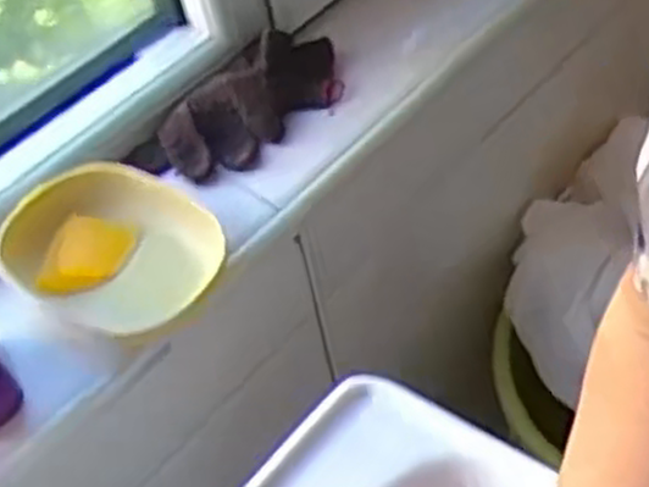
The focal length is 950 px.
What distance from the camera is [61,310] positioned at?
0.616m

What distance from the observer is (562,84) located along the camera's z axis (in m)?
0.996

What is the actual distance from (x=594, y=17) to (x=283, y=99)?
0.386m

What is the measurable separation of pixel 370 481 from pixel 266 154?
1.135 ft

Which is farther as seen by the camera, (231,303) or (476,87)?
(476,87)

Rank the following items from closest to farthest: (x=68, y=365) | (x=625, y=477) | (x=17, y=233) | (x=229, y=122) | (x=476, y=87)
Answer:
(x=625, y=477) → (x=68, y=365) → (x=17, y=233) → (x=229, y=122) → (x=476, y=87)

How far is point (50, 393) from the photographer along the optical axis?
60.9 centimetres

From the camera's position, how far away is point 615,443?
31.3cm

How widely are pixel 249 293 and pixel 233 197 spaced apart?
0.230 feet

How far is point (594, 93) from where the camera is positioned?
3.377ft

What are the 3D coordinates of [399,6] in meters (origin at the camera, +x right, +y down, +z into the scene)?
(0.069, -0.216, 0.867)

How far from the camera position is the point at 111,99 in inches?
27.72

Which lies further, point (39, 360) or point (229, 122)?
point (229, 122)

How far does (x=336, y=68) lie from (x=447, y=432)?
0.410 meters

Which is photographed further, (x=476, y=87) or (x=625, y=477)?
(x=476, y=87)

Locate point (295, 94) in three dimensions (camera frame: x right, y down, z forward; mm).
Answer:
(-21, -112, 726)

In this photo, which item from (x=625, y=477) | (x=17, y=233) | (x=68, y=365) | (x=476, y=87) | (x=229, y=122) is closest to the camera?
(x=625, y=477)

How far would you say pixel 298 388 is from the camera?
76.3 centimetres

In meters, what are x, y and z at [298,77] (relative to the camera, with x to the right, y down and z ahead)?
(-0.019, -0.126, 0.733)

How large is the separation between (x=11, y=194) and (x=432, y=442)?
376mm

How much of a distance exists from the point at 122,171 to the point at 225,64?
13.3 cm

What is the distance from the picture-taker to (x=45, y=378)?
1.998 feet

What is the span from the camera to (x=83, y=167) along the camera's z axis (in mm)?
677
